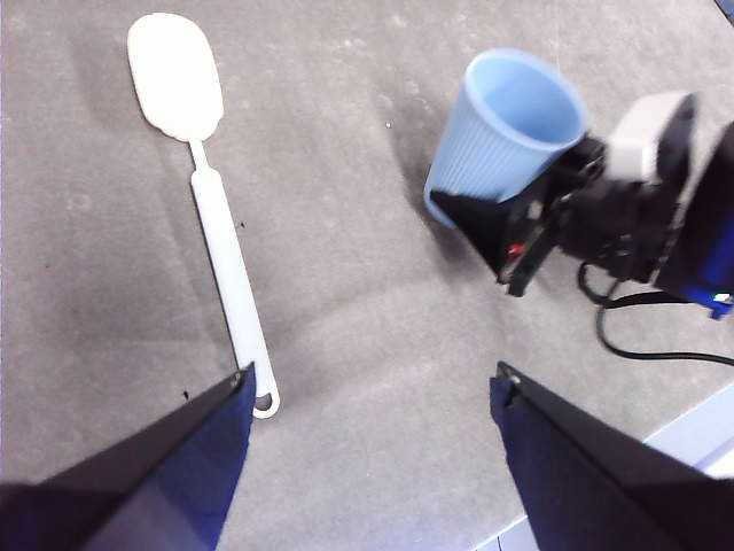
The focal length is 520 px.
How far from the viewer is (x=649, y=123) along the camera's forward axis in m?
0.295

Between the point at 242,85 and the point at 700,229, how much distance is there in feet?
1.111

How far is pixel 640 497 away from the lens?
7.3 cm

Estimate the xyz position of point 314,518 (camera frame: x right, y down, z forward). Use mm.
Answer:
(-35, 141, 304)

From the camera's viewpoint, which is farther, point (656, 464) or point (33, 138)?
point (33, 138)

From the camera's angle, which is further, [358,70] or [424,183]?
[358,70]

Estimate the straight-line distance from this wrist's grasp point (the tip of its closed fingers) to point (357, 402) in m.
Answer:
0.217

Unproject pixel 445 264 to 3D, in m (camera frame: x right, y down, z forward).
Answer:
(0.056, -0.009, 0.419)

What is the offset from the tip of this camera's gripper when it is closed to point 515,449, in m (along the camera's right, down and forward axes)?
(0.031, 0.011, -0.017)

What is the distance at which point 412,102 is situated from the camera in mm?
485

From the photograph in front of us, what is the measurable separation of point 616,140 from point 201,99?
10.35 inches

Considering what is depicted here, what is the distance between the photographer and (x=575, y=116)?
343mm

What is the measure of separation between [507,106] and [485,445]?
239mm

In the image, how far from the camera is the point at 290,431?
31.9 centimetres

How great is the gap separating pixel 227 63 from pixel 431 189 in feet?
0.646

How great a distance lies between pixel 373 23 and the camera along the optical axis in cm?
51.1

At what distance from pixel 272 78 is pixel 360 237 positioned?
0.157 m

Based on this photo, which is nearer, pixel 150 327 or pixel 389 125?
pixel 150 327

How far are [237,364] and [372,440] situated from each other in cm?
9.8

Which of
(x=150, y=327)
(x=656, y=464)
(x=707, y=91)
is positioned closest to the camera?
(x=656, y=464)

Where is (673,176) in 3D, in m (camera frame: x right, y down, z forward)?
(0.176, -0.059, 0.310)

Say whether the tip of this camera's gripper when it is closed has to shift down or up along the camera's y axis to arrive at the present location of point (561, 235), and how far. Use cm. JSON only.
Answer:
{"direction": "up", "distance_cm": 5.3}

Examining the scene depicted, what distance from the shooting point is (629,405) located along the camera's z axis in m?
0.428

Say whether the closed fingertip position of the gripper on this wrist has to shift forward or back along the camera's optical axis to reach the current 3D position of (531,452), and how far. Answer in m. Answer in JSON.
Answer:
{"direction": "back", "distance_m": 0.026}

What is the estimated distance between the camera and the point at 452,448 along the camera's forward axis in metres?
0.354

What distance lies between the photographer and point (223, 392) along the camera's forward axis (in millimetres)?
112

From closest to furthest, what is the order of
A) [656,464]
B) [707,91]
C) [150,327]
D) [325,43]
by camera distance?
1. [656,464]
2. [150,327]
3. [325,43]
4. [707,91]
